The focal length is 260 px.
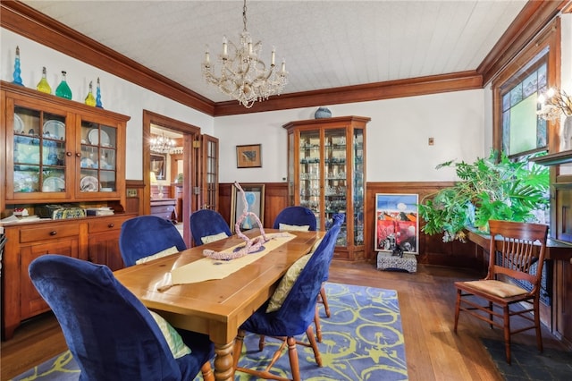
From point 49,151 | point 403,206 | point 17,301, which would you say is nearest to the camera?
point 17,301

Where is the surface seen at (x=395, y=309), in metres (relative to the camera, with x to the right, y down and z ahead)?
(1.07, 1.16, 2.59)

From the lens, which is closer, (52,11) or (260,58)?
(52,11)

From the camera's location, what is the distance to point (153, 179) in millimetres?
8586

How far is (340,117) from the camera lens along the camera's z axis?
4.16 metres

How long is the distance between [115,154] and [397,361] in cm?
338

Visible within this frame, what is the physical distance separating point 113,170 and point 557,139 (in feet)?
14.2

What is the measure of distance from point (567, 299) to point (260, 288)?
2414 millimetres

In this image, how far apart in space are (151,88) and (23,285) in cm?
278

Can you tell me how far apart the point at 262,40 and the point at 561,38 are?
268 cm

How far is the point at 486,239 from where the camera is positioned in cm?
246

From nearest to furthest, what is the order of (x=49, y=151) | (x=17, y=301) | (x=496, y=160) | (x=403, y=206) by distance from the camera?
(x=17, y=301) < (x=49, y=151) < (x=496, y=160) < (x=403, y=206)

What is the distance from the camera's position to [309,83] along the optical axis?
4176mm

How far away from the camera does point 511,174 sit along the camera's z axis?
272cm

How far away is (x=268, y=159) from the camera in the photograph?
486cm

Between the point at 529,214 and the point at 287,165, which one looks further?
the point at 287,165

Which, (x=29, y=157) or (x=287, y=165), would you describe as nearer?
(x=29, y=157)

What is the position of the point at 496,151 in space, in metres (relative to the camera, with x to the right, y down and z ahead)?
(2.65, -0.49, 3.34)

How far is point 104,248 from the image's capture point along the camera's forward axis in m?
2.74

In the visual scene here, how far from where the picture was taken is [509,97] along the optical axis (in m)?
3.17

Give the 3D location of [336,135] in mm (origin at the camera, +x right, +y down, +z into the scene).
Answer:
(823, -896, 4320)

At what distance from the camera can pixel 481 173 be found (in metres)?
2.93

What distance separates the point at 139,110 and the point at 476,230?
4.39 meters
